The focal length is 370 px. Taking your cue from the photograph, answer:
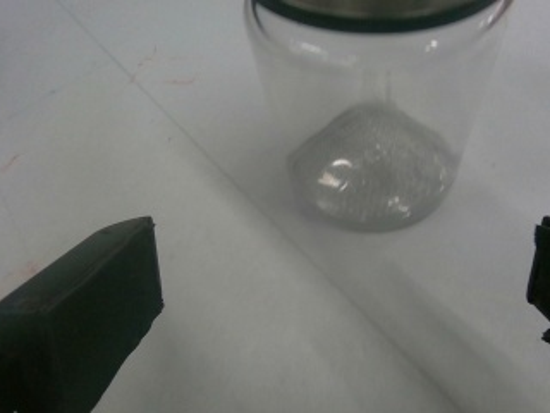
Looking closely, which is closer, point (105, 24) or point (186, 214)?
point (186, 214)

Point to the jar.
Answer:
(375, 110)

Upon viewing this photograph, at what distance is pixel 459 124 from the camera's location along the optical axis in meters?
0.170

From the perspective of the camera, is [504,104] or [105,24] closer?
[504,104]

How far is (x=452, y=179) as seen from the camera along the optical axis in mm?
155

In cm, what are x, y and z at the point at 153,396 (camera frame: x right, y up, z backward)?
(-4.2, -6.6, -13.4)

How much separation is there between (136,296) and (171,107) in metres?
0.157

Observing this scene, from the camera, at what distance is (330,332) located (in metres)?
0.132

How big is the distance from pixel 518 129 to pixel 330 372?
135 mm

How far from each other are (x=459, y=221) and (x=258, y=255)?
0.083 m

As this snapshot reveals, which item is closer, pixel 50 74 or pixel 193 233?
pixel 193 233

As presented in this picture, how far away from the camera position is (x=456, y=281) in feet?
0.434

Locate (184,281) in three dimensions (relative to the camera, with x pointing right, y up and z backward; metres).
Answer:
(-0.036, -0.030, -0.156)

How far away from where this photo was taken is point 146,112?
217 millimetres

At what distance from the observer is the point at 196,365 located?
0.137m

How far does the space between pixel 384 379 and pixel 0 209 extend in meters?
0.197

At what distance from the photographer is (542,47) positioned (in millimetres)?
187

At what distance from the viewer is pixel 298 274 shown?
14.7 centimetres
